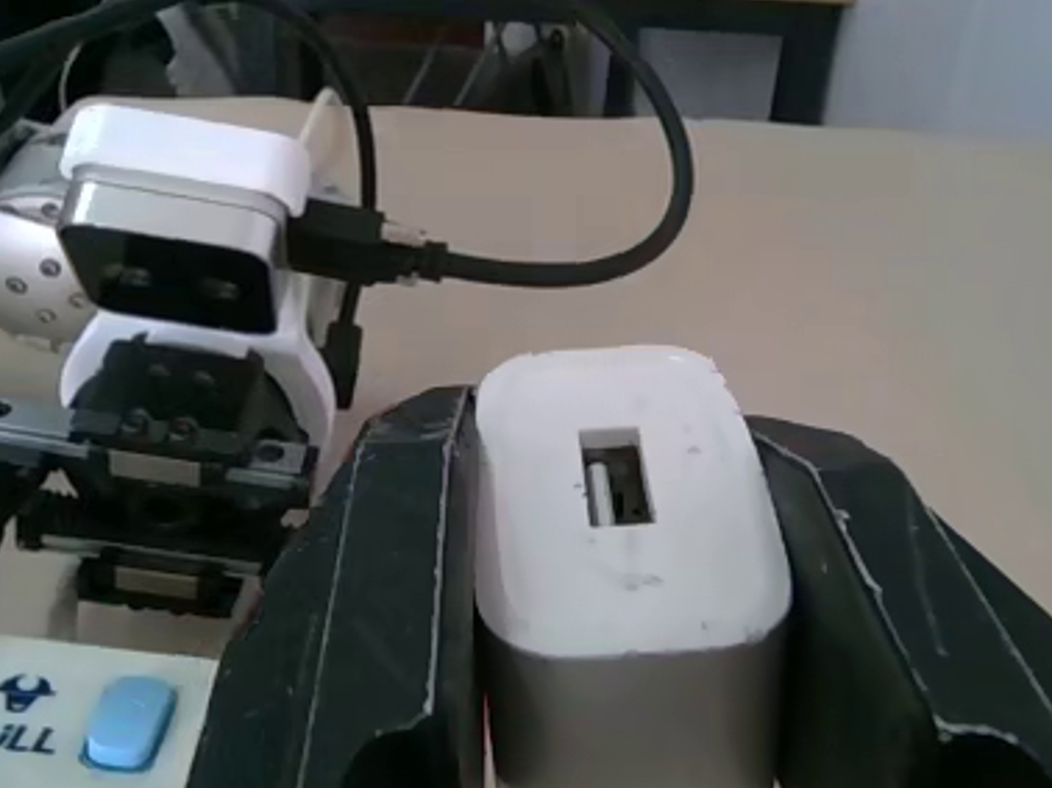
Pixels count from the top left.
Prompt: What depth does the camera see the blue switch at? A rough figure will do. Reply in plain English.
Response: Somewhere near 19 cm.

